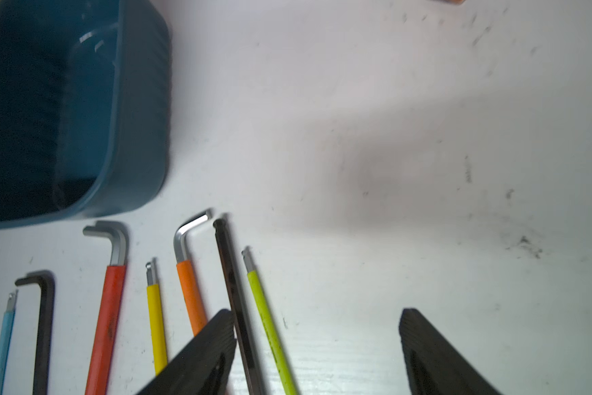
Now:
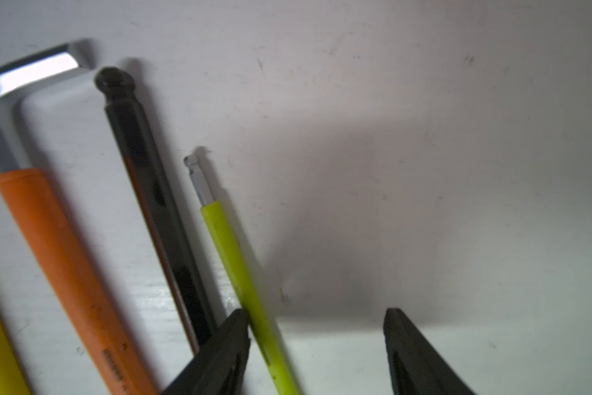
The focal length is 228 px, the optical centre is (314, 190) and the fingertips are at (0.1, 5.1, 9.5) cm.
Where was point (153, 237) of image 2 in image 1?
[228, 291]
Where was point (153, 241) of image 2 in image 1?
[227, 292]
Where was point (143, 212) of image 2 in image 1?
[225, 279]
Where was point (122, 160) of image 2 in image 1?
[219, 254]
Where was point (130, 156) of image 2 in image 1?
[222, 254]
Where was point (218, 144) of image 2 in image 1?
[255, 243]
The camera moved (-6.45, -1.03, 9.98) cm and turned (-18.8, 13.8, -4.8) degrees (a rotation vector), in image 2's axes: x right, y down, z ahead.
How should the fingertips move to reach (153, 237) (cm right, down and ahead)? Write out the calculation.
In image 1: (228, 291)
Lens distortion: small, but non-square pixels can throw off triangulation
Depth ~ 8.7 cm
Right of the camera = (x - centre x) * depth / focal length = (153 - 314) * 8.7 / 228 = -6.1 cm
Down from the camera = (y - centre y) * depth / focal length = (237 - 190) * 8.7 / 228 = 1.8 cm
Offset = (right, down, depth) - fingertips = (-6.1, 1.8, 8.7) - (0.1, 5.1, 9.5) = (-6.2, -3.3, -0.8) cm
Between the fingers? no
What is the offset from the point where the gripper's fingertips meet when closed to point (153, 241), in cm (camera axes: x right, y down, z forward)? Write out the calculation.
In image 1: (227, 292)
Lens distortion: small, but non-square pixels can throw off triangulation
Depth ~ 8.8 cm
Right of the camera ~ -6.2 cm
Down from the camera ~ 1.8 cm
Offset = (right, down, depth) - fingertips = (-6.2, 1.8, 8.8) - (0.1, 5.1, 9.5) = (-6.3, -3.3, -0.7) cm
Between the fingers? no
